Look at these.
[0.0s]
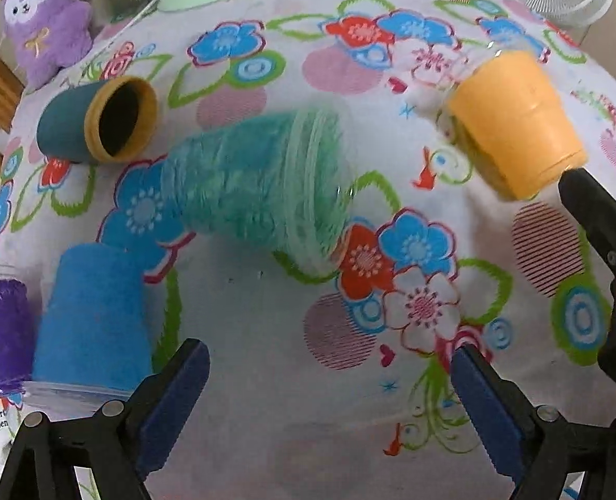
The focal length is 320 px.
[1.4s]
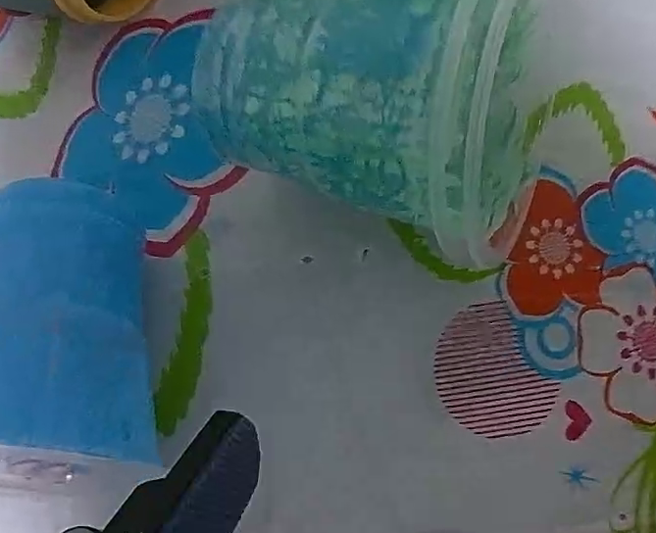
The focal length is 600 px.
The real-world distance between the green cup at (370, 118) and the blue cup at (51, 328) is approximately 3.6 in.
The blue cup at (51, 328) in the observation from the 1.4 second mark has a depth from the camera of 5.4 in.
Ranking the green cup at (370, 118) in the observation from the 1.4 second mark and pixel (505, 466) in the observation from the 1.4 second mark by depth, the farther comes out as pixel (505, 466) in the observation from the 1.4 second mark.
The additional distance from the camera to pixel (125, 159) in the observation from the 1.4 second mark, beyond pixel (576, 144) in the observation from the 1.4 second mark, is 1.5 in.
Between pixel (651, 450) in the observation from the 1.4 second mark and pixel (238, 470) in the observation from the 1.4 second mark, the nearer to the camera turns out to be pixel (238, 470) in the observation from the 1.4 second mark.
